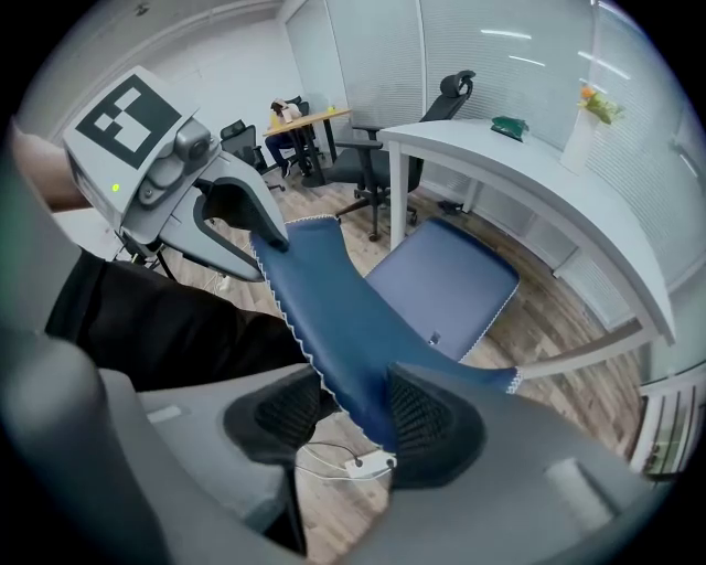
Operator: Could you tell me how far apart pixel x=331, y=387 and pixel x=474, y=327 really are? No need to be exact. Tell me briefly.
Robot: About 19 in apart.
Operator: the depth at pixel x=375, y=280? No need to be exact. Tell me briefly.
Robot: I'd say 21 in.
Operator: Which object, pixel x=253, y=140 or pixel x=474, y=327, has more distance to the camera? Tell me briefly.
Robot: I think pixel x=253, y=140.
Operator: Taking 6 in as the threshold, is pixel x=500, y=190 beyond it from the camera?
Robot: yes
